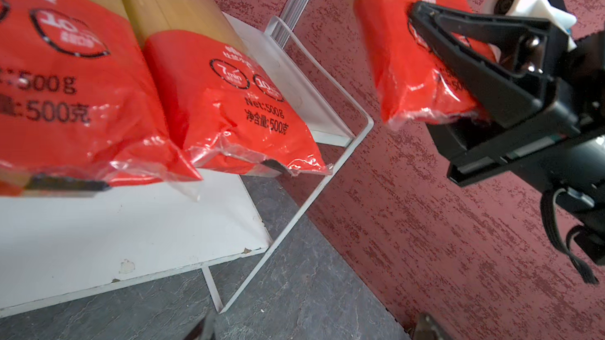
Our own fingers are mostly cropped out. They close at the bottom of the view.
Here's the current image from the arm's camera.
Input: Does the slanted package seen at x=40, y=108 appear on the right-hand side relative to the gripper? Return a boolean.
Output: false
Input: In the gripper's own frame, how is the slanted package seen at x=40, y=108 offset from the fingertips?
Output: 7.4 cm left / 6.8 cm up / 1.2 cm forward
